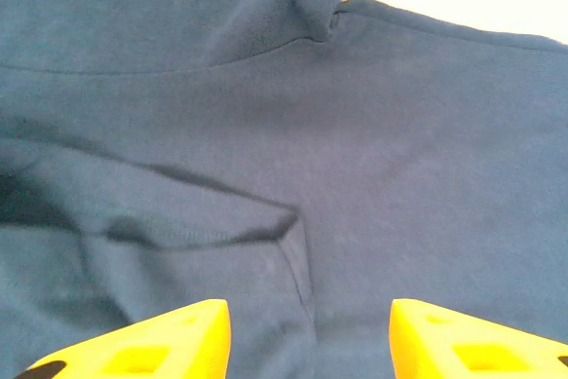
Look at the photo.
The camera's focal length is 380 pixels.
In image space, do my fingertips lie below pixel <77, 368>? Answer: no
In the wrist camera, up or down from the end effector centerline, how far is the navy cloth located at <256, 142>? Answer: 1.4 cm up
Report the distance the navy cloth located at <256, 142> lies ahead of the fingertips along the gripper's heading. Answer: about 8.2 cm
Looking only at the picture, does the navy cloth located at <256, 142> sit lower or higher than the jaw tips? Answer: higher
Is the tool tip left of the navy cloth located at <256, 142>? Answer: no
